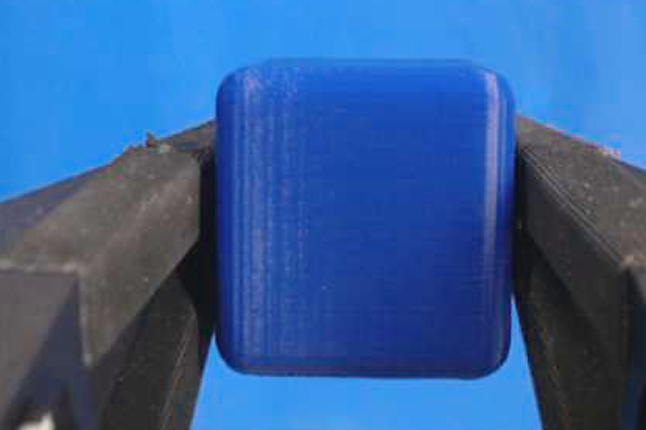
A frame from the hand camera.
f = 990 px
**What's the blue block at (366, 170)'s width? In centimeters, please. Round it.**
About 4cm.

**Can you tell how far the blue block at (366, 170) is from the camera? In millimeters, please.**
About 126mm.

